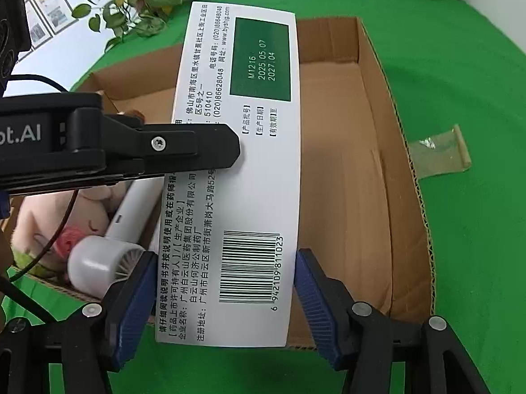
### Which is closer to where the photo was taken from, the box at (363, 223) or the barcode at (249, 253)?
the barcode

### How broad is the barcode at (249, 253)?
2.2 cm

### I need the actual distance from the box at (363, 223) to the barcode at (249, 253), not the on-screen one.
14.0 cm

